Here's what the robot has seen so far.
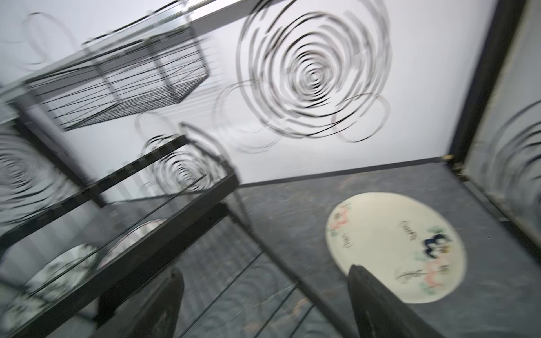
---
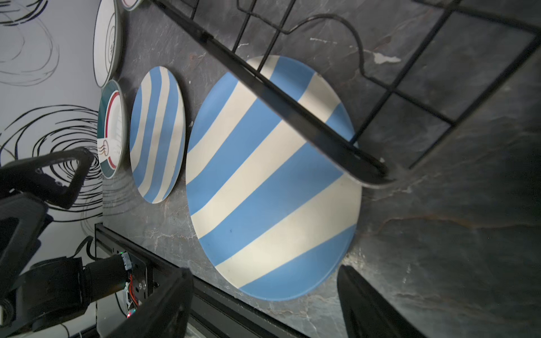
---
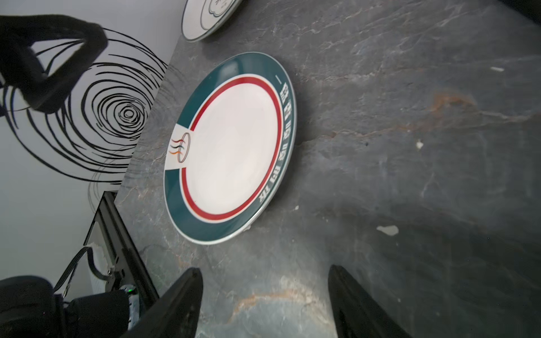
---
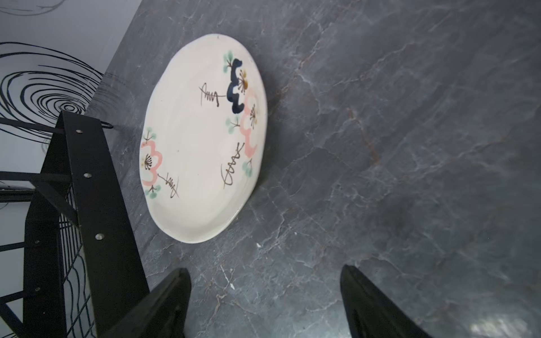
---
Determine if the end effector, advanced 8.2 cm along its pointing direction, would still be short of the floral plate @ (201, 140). yes
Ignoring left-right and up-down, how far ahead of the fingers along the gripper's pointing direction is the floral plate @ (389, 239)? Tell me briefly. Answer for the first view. About 18.4 cm along the axis.
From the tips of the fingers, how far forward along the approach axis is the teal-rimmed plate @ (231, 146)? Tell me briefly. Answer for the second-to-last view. 14.3 cm more.
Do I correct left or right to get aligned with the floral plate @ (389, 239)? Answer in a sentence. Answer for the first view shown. Pretty sure it's right.
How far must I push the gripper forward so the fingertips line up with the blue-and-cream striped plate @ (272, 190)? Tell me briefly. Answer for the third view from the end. About 8.3 cm, forward only.
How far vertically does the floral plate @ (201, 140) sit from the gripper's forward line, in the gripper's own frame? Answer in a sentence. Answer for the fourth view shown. That's 1.9 cm up, gripper frame.
